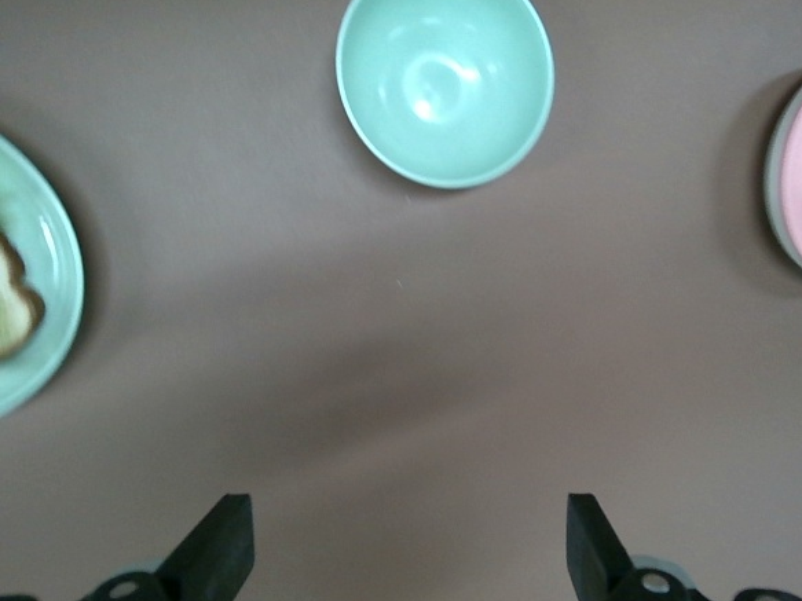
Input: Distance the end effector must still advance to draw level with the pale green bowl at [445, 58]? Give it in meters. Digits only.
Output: 0.22
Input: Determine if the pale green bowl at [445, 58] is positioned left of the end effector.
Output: no
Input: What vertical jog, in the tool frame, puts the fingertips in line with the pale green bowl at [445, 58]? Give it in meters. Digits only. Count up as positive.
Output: 0.21
